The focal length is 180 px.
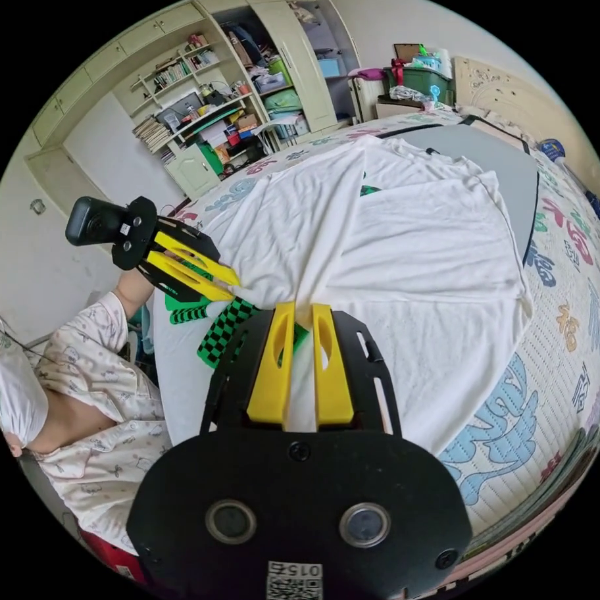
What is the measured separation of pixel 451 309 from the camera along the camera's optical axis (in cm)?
20.1

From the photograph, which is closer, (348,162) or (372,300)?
(372,300)

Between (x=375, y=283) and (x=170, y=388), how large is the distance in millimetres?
418

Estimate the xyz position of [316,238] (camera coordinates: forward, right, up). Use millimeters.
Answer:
(323, 30, 110)

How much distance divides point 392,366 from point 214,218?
69.6cm

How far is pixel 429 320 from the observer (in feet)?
0.678

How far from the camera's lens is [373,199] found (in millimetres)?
354

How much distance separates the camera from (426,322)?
0.680 ft

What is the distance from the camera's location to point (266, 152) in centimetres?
223.3

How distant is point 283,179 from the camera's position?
0.552 metres

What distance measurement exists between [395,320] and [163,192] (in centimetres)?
417.7

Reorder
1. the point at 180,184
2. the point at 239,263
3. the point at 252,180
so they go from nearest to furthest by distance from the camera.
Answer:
the point at 239,263
the point at 252,180
the point at 180,184

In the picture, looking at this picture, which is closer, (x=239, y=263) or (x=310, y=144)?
(x=239, y=263)

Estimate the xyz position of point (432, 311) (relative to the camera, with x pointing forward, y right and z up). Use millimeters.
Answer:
(210, 177, -13)

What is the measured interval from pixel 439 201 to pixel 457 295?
229 millimetres

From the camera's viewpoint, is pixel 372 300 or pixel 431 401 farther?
pixel 372 300

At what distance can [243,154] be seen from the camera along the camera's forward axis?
2.735 m

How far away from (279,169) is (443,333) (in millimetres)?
805

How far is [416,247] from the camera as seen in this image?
0.842 feet

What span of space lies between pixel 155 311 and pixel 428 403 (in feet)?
2.065

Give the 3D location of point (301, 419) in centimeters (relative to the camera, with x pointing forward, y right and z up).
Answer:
(19.8, 0.2, -14.5)

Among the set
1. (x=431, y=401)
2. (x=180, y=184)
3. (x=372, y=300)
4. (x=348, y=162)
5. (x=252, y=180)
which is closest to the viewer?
(x=431, y=401)

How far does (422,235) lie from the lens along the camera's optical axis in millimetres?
265
